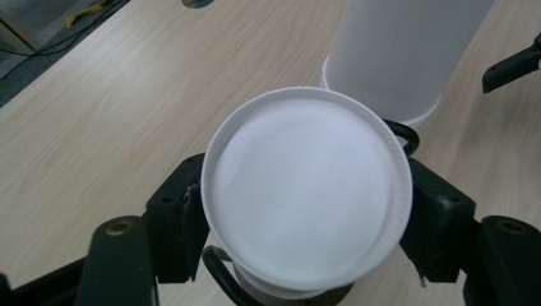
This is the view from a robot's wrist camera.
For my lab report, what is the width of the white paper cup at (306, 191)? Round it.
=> 0.05 meters
